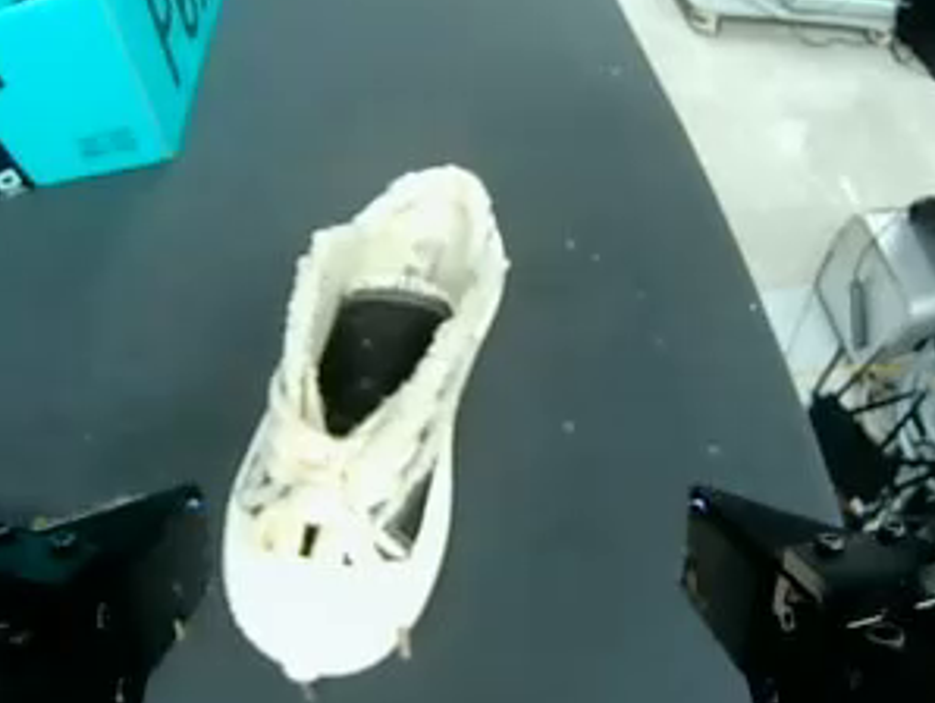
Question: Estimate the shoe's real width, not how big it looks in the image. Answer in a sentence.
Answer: The true width of the shoe is 7.5 cm.

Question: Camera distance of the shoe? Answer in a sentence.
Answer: Along the camera's viewing axis, the shoe is 23.6 cm out.

